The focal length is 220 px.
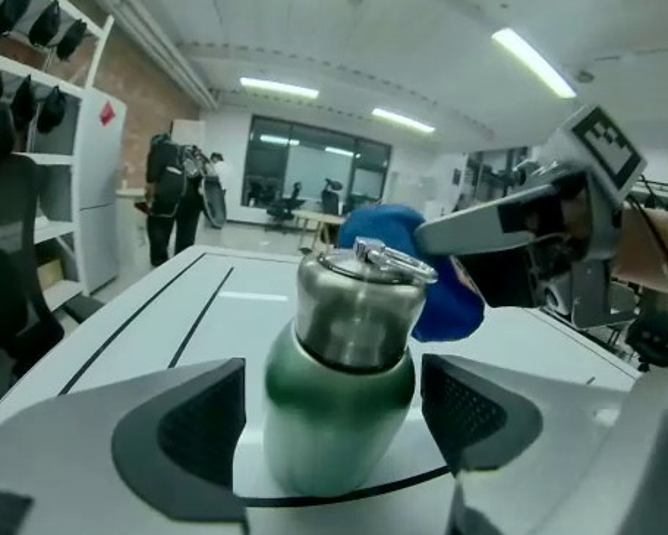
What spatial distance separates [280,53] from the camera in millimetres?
2266

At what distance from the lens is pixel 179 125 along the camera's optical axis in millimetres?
2785

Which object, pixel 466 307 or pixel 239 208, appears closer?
pixel 466 307

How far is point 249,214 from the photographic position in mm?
4708

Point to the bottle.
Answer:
[342, 374]

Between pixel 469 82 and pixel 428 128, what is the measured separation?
1.228 meters

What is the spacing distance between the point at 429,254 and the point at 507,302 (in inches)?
3.78

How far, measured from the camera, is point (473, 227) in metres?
0.128

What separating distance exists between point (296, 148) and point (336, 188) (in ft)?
7.924

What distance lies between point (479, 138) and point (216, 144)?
553.6 cm

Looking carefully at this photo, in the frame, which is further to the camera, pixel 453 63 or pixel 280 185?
pixel 280 185

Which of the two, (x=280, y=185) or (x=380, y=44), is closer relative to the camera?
(x=380, y=44)

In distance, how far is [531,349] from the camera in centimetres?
27.8

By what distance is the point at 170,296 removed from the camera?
0.266m

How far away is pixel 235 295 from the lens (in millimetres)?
313

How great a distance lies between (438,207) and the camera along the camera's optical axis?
16.755 ft

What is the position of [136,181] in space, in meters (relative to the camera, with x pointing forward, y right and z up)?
(2.213, -2.593, 1.075)

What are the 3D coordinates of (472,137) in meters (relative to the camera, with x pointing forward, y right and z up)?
(3.622, 2.839, 2.622)
